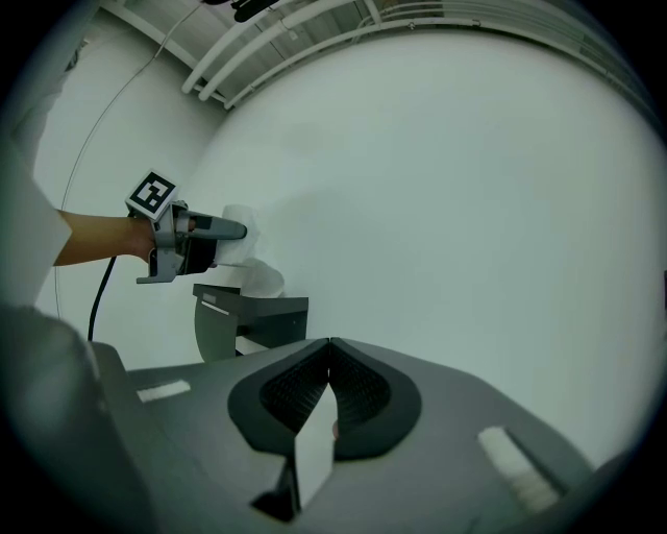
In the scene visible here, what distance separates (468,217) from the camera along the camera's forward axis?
0.179 meters

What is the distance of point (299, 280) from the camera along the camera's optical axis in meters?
0.273

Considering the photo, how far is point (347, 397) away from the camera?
8.0 centimetres

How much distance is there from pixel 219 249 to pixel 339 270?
0.207 m

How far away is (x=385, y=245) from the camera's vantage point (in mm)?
225

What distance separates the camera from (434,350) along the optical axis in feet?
0.563

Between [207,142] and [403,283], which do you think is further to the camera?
[207,142]

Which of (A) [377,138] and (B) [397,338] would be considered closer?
(B) [397,338]

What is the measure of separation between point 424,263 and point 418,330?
0.091m

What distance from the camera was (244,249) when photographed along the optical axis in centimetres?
23.1

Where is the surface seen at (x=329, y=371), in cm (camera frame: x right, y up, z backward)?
(-0.3, -7.7, -9.9)

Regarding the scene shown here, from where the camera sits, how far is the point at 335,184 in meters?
0.279

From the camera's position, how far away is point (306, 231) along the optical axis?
285 mm

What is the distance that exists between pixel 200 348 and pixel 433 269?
0.398 m

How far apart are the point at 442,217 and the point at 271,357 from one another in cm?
25.4

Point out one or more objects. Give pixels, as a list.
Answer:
- holder (247, 320)

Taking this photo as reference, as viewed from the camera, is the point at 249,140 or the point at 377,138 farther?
the point at 249,140

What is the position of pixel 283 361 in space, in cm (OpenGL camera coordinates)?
(-2.6, -5.0, -7.2)
